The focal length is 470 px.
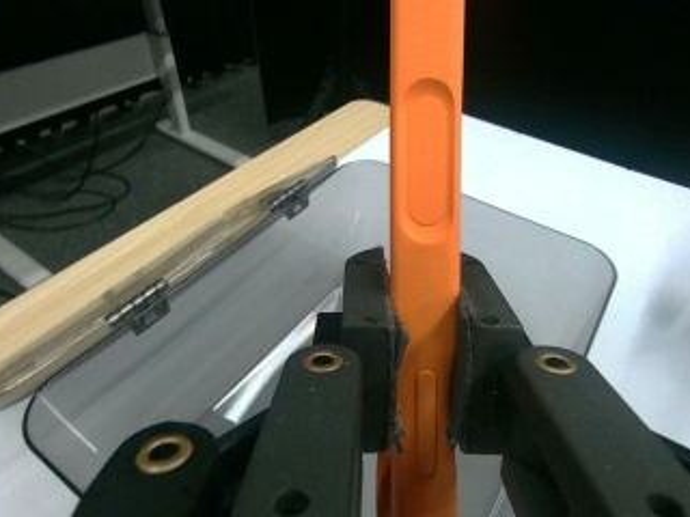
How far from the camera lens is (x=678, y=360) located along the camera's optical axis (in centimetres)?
31.0

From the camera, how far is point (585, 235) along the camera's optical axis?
40.6 cm

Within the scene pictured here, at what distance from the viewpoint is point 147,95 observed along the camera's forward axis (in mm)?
2097

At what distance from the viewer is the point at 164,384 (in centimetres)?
29.5

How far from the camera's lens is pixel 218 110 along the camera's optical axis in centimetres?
199.8

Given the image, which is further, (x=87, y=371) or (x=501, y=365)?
(x=87, y=371)

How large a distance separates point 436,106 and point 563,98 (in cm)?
89.5

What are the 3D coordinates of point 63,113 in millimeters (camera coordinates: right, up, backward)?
(-1086, 564, -1857)

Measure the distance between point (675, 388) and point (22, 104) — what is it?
1724mm

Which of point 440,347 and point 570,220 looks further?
point 570,220

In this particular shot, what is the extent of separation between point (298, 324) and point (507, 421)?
0.861 ft

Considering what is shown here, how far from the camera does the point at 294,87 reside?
1565mm

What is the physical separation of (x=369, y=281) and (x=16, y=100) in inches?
67.12

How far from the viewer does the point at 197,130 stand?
1877 mm

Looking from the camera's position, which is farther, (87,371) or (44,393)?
(87,371)

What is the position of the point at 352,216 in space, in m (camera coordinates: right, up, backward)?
(0.006, 0.030, -0.337)

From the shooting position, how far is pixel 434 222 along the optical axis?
0.085 m
